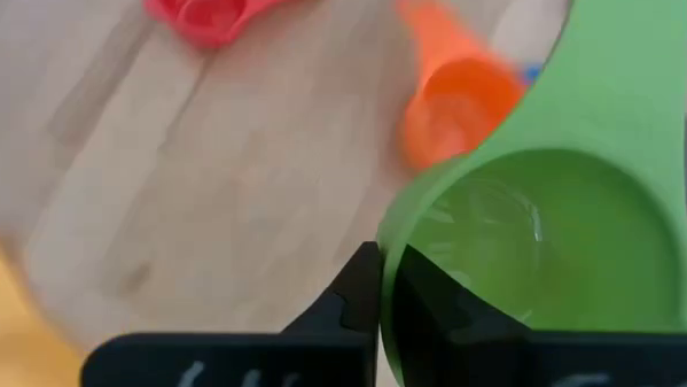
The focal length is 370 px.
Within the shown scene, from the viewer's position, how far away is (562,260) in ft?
0.412

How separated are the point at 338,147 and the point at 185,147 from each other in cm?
10.7

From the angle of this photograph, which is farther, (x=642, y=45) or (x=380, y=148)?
(x=380, y=148)

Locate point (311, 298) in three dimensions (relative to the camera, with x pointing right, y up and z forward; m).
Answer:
(-0.022, -0.072, 0.255)

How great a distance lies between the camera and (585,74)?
9.8 cm

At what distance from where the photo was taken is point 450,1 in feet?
0.996

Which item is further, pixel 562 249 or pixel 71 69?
pixel 71 69

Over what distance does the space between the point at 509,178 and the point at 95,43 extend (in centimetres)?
27.8

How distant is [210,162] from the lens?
25.5 cm

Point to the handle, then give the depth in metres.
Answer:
(627, 64), 0.100 metres

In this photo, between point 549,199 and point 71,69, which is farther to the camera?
point 71,69

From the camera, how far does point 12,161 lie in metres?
0.234

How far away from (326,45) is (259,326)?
20.8cm

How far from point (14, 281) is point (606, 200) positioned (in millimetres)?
309

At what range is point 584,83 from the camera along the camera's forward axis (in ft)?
0.323

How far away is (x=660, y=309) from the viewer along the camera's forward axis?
0.358 feet

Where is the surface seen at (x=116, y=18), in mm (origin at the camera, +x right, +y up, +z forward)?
(-159, 122, 256)

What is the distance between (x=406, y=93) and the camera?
11.29 inches
